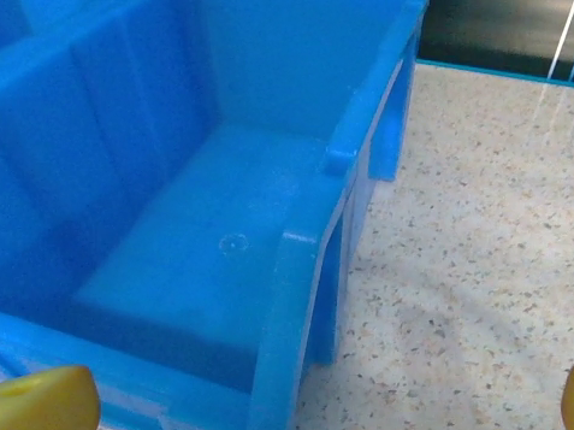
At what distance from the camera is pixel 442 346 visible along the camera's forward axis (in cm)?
21.8

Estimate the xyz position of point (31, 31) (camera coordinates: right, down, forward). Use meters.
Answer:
(-0.191, -0.137, 0.365)

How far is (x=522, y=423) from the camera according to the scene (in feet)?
0.62

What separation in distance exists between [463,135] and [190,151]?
0.20 meters

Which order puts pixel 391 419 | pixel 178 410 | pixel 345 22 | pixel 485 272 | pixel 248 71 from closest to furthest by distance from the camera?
pixel 178 410, pixel 391 419, pixel 485 272, pixel 345 22, pixel 248 71

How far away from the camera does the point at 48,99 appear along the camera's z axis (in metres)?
0.21

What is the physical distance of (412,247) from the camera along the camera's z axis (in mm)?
264

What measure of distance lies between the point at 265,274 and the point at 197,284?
35 millimetres

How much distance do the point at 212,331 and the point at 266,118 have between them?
0.17 m

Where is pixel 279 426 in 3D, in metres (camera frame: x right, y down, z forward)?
(-0.002, 0.061, 0.136)

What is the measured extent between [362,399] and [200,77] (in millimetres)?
227

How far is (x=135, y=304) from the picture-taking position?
0.800 feet

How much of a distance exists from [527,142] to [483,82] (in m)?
0.09

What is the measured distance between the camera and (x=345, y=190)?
5.56 inches

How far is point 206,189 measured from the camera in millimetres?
304

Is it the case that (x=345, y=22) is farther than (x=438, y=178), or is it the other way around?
(x=438, y=178)

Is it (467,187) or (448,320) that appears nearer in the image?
(448,320)

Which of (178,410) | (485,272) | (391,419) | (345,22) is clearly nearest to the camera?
(178,410)

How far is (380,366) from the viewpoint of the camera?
21.3cm

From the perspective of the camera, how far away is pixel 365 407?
200mm

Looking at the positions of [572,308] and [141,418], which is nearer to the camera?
[141,418]

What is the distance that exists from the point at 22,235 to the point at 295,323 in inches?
5.69

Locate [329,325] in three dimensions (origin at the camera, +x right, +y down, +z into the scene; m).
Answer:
(0.017, 0.045, 0.190)
